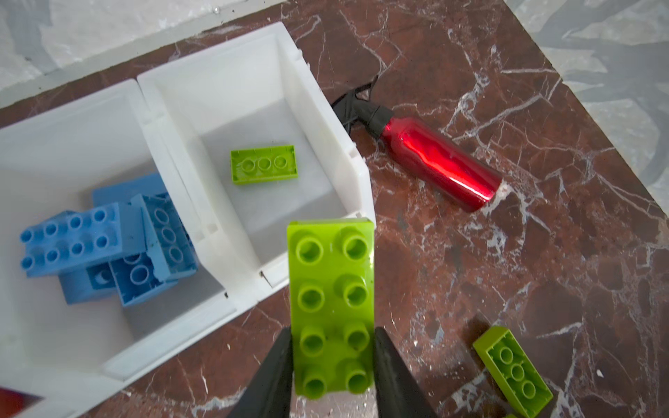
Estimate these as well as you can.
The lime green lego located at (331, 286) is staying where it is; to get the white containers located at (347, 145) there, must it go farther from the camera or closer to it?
closer
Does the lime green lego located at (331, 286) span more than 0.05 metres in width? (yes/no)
No.
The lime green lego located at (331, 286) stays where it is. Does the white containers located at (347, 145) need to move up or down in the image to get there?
down
